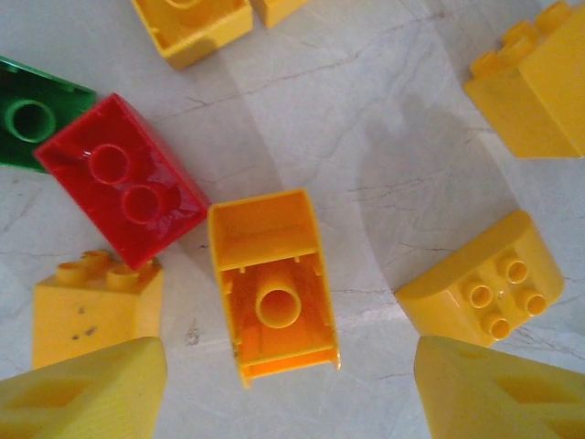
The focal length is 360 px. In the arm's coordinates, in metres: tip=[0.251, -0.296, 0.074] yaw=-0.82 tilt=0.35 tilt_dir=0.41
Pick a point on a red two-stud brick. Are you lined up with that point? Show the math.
Red two-stud brick: at (123, 183)
Spot straight below the gripper: (284, 332)
Offset right in the image ≈ -0.052 m
Offset up in the image ≈ 0.045 m
Image right, in the arm's axes = (cos(yaw), sin(yaw)) = (cos(-0.82), sin(-0.82)) = (0.682, -0.731)
Image up, in the arm's axes = (-sin(yaw), cos(yaw)) = (0.731, 0.682)
Move = offset right * image right + offset up * image up = -0.052 * (0.682, -0.731) + 0.045 * (0.731, 0.682) = (-0.003, 0.069) m
Target = tip + move = (0.251, -0.296) + (-0.003, 0.069) = (0.248, -0.227) m
Distance to move = sqrt((-0.003)^2 + 0.069^2) = 0.069 m
Lined up (within 0.02 m)? 0.069 >= 0.02, so no
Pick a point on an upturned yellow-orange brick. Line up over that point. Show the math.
Upturned yellow-orange brick: at (275, 284)
Spot straight below the gripper: (284, 332)
Offset right in the image ≈ -0.002 m
Offset up in the image ≈ 0.015 m
Image right, in the arm's axes = (cos(yaw), sin(yaw)) = (cos(-0.82), sin(-0.82)) = (0.682, -0.731)
Image up, in the arm's axes = (-sin(yaw), cos(yaw)) = (0.731, 0.682)
Move = offset right * image right + offset up * image up = -0.002 * (0.682, -0.731) + 0.015 * (0.731, 0.682) = (0.010, 0.012) m
Target = tip + move = (0.251, -0.296) + (0.010, 0.012) = (0.261, -0.284) m
Distance to move = sqrt(0.010^2 + 0.012^2) = 0.016 m
Already lined up (within 0.02 m)? 0.016 < 0.02, so yes
